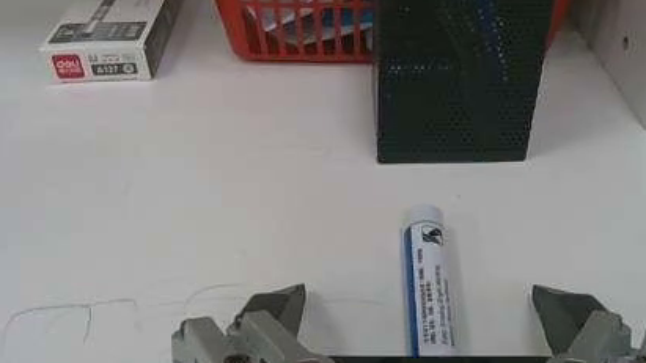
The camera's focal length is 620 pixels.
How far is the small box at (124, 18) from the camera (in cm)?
36.1
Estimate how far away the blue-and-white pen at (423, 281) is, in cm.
22.1
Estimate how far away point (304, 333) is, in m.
0.213
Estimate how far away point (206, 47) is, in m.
0.388
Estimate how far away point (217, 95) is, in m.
0.342
